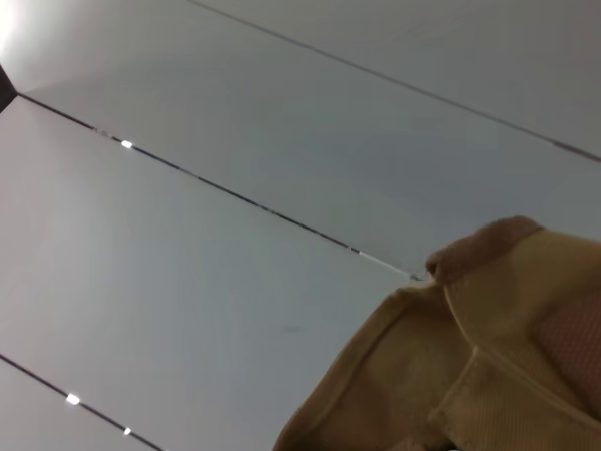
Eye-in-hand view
depth of the surface at column 414, row 99
Use cm.
65.8 centimeters
distance camera the surface at column 17, row 289
Use cm.
91.4 centimeters
Find the distance between the surface at column 128, row 217 and the camera. Use cm.
96.6 centimeters
Is the surface at column 440, row 61 at less than 25 centimeters from the camera?
No
What's the depth of the surface at column 58, row 362 in this frame in cm?
85.9 centimeters
